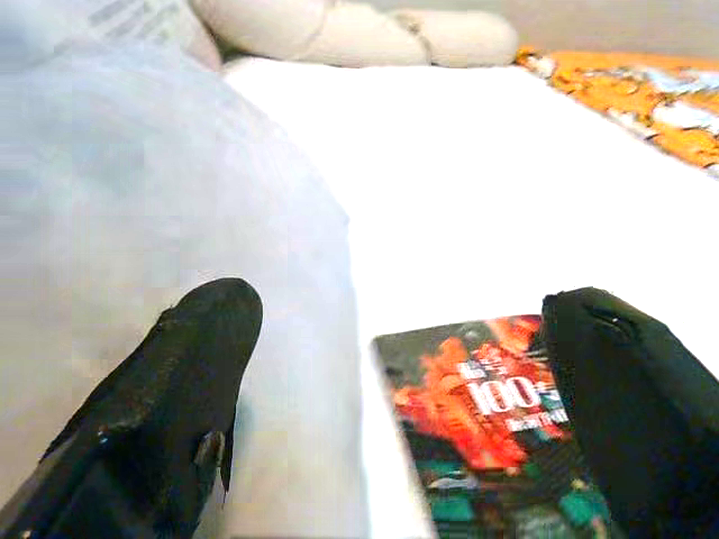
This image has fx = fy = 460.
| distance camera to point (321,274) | 21.6 cm |
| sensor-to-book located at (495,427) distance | 28.2 cm |
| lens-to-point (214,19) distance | 85.3 cm |
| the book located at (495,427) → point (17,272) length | 25.8 cm |
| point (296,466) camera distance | 13.0 cm |
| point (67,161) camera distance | 13.7 cm |
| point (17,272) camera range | 10.6 cm |
